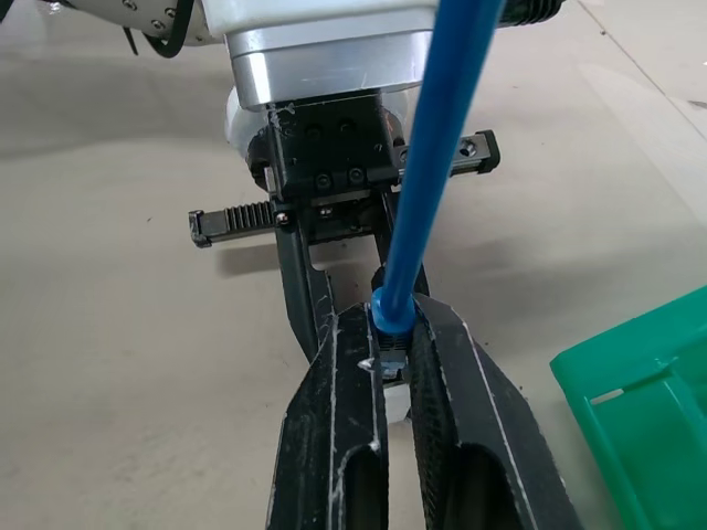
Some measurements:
(1) Looking at this photo, would you say the surface at (482, 177) is nearer to the camera than the surface at (189, 287)? (Y/N)
Solution: N
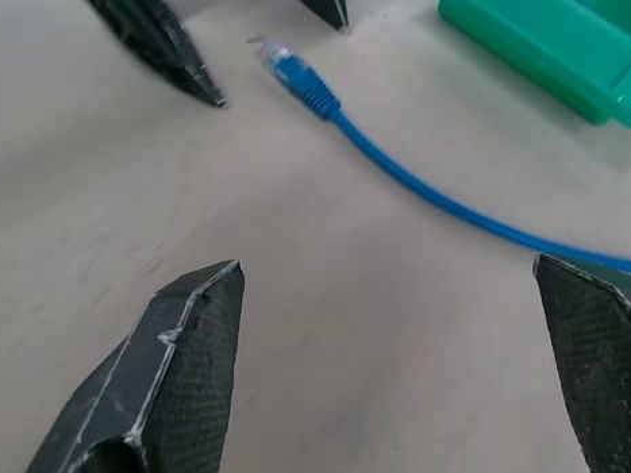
(2) Looking at this photo, would you say the surface at (423, 343) is nearer to the camera than the surface at (185, 79)? (Y/N)
Solution: Y
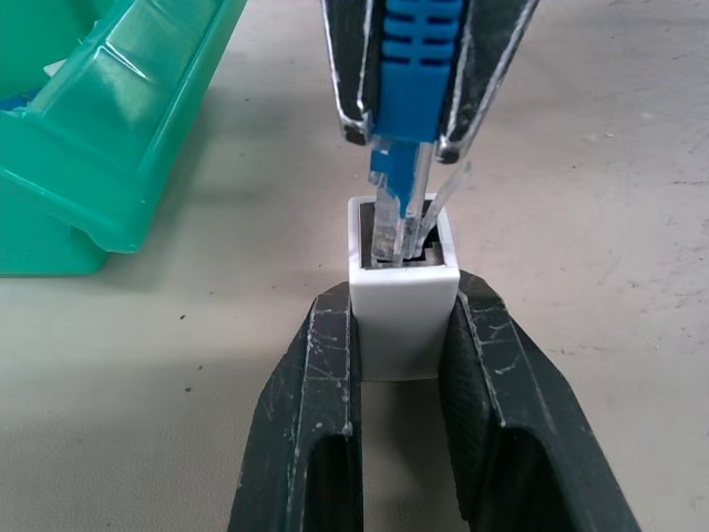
(3) Looking at this photo, would you say the white coupler @ (401, 299) is nearer to the camera than the surface at (638, 28)? (Y/N)
Solution: Y
